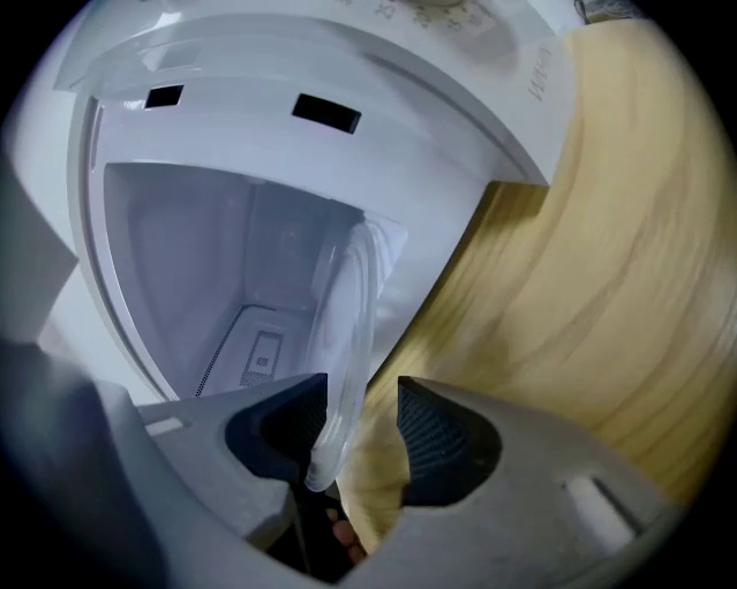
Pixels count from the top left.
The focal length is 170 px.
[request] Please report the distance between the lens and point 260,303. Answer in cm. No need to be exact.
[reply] About 37 centimeters
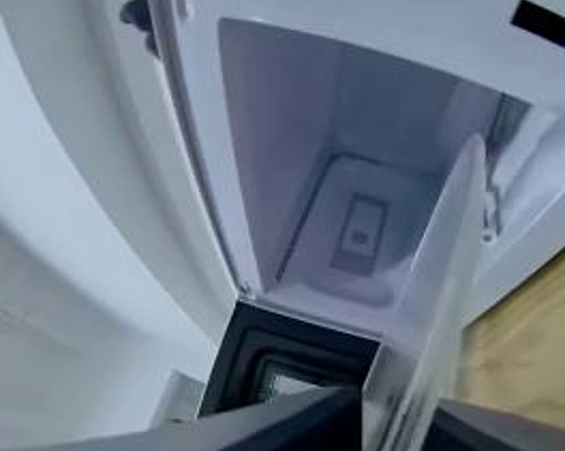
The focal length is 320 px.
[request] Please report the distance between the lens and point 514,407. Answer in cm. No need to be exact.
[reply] About 17 centimeters
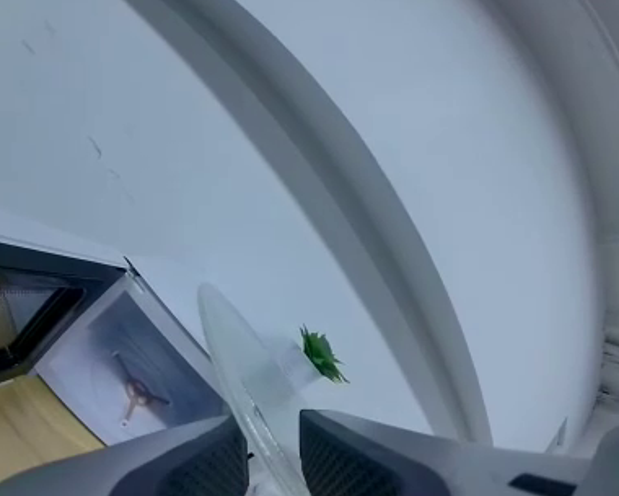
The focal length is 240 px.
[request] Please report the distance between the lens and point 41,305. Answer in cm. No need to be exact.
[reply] About 17 centimeters
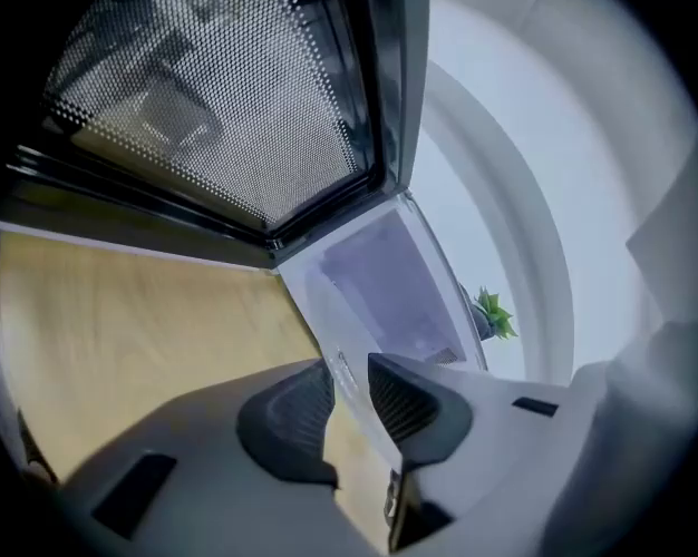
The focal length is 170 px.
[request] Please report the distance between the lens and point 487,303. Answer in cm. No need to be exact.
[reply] About 35 centimeters
